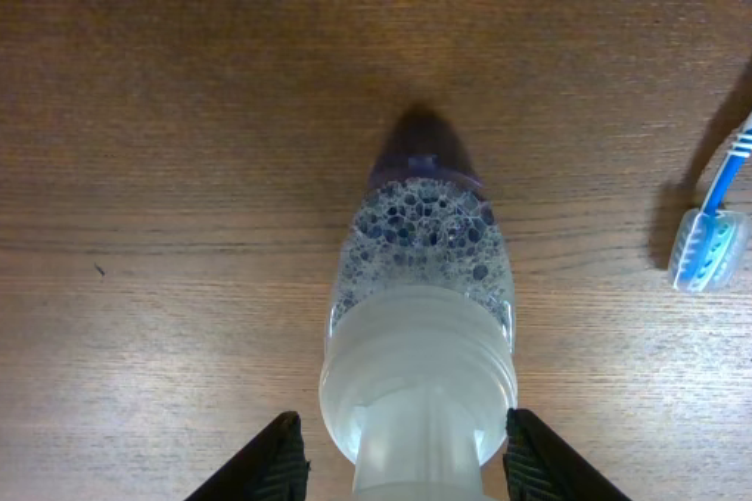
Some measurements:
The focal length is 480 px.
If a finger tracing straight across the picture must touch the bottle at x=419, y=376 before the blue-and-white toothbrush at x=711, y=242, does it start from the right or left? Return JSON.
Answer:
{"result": "left"}
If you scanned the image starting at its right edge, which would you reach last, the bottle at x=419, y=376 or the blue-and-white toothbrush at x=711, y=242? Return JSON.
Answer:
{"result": "the bottle"}
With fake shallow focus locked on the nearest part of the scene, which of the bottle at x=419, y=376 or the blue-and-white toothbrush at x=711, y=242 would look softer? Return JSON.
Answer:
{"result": "the blue-and-white toothbrush"}
